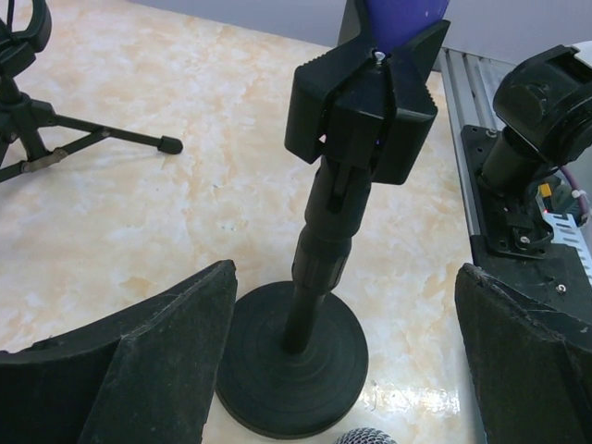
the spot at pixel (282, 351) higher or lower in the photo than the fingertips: lower
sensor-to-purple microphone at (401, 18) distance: 5 inches
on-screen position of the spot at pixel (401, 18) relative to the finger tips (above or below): above
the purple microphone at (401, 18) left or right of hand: right
